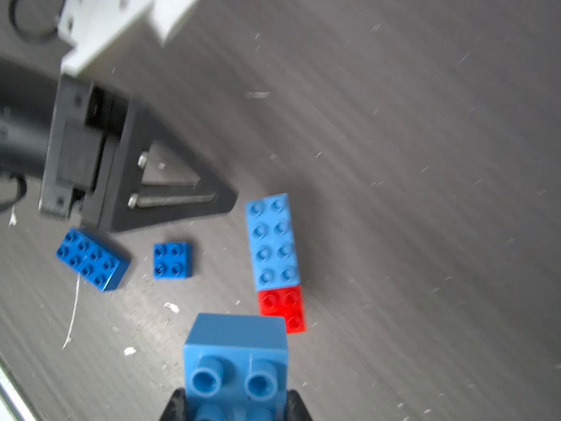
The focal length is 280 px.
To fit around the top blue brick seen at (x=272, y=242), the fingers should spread 32 millimeters.
